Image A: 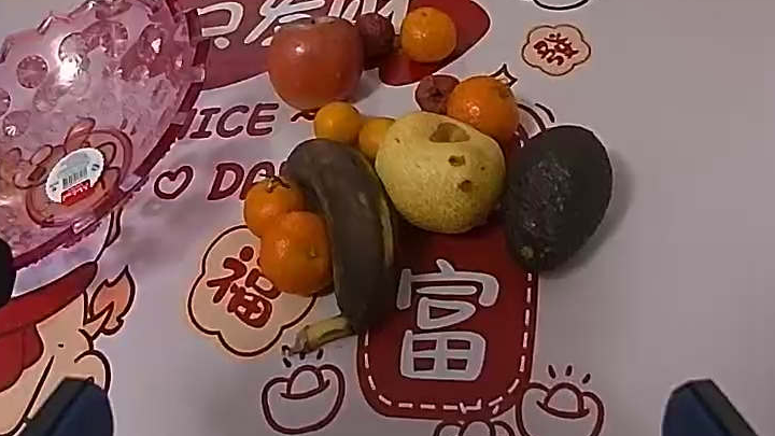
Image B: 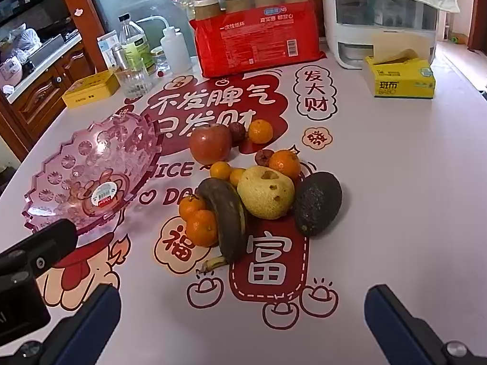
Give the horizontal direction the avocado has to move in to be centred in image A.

Left

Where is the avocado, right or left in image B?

Right

